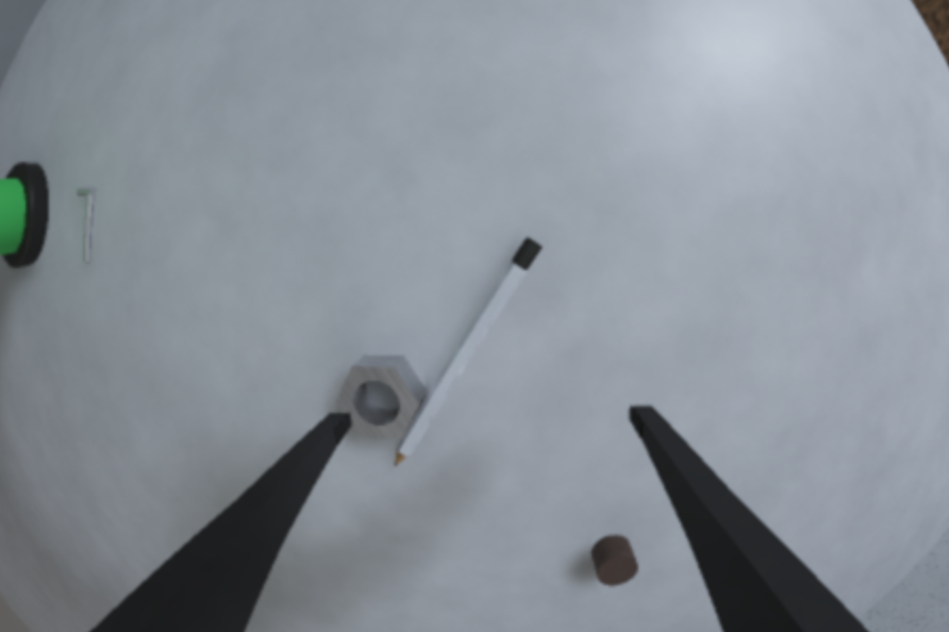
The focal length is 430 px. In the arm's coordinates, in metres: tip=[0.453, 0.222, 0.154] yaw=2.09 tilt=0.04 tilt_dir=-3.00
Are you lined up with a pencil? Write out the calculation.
Pencil: at (469, 345)
Going straight down, the gripper lands at: (493, 354)
Offset right in the image ≈ -0.011 m
Offset up in the image ≈ 0.006 m
Image right, in the arm's axes = (cos(yaw), sin(yaw)) = (cos(2.09), sin(2.09)) = (-0.496, 0.868)
Image up, in the arm's axes = (-sin(yaw), cos(yaw)) = (-0.868, -0.496)
Move = offset right × image right + offset up × image up = -0.011 × (-0.496, 0.868) + 0.006 × (-0.868, -0.496) = (0.000, -0.013) m
Goal = tip + move = (0.453, 0.222) + (0.000, -0.013) = (0.453, 0.209) m
Distance to move = √(0.000² + (-0.013)²) = 0.013 m
Lined up (within 0.02 m)? 0.013 < 0.02, so yes
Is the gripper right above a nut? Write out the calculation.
Nut: at (369, 411)
Going straight down, the gripper lands at: (493, 354)
Offset right in the image ≈ -0.067 m
Offset up in the image ≈ -0.027 m
Image right, in the arm's axes = (cos(yaw), sin(yaw)) = (cos(2.09), sin(2.09)) = (-0.496, 0.868)
Image up, in the arm's axes = (-sin(yaw), cos(yaw)) = (-0.868, -0.496)
Move = offset right × image right + offset up × image up = -0.067 × (-0.496, 0.868) + (-0.027) × (-0.868, -0.496) = (0.057, -0.045) m
Goal = tip + move = (0.453, 0.222) + (0.057, -0.045) = (0.510, 0.177) m
Distance to move = √(0.057² + (-0.045)²) = 0.073 m
Lined up (within 0.02 m)? 0.073 ≥ 0.02, so no
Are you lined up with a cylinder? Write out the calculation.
Cylinder: at (613, 560)
Going straight down, the gripper lands at: (493, 354)
Offset right in the image ≈ 0.067 m
Offset up in the image ≈ -0.127 m
Image right, in the arm's axes = (cos(yaw), sin(yaw)) = (cos(2.09), sin(2.09)) = (-0.496, 0.868)
Image up, in the arm's axes = (-sin(yaw), cos(yaw)) = (-0.868, -0.496)
Move = offset right × image right + offset up × image up = 0.067 × (-0.496, 0.868) + (-0.127) × (-0.868, -0.496) = (0.077, 0.121) m
Goal = tip + move = (0.453, 0.222) + (0.077, 0.121) = (0.530, 0.343) m
Distance to move = √(0.077² + 0.121²) = 0.143 m
Lined up (within 0.02 m)? 0.143 ≥ 0.02, so no
